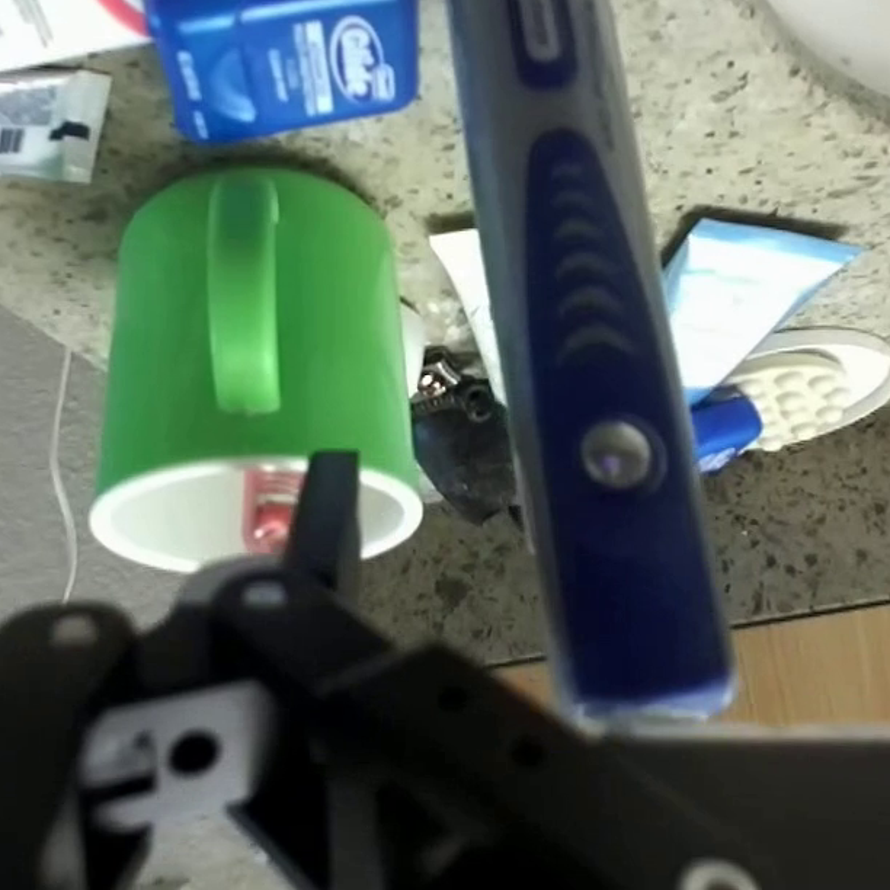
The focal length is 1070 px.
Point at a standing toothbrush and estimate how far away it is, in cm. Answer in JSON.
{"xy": [589, 294], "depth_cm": 13.6}
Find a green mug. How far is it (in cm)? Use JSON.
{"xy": [250, 323], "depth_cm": 20.9}
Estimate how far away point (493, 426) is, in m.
0.373
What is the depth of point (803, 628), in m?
0.412
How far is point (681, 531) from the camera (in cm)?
12.7
